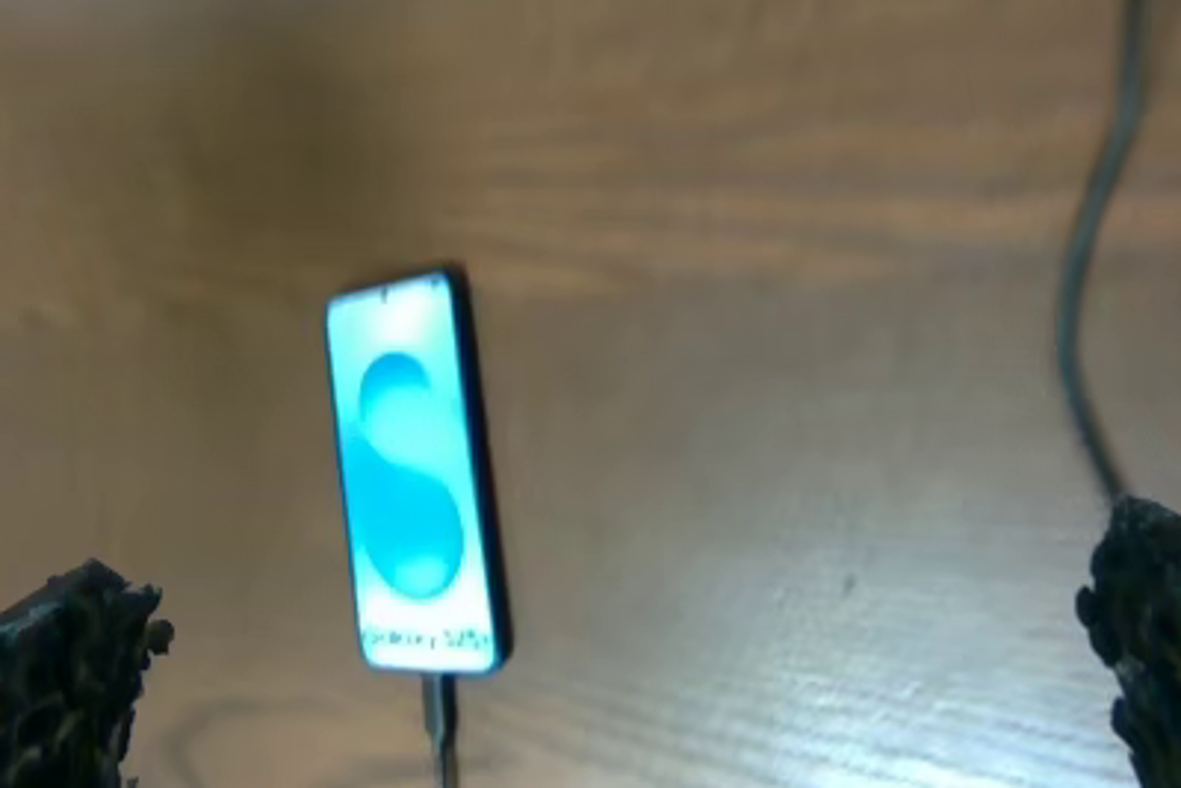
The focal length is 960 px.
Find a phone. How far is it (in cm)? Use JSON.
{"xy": [403, 367], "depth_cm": 39.9}
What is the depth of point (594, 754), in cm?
35.4
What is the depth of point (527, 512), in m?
0.374
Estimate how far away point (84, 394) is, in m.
0.529
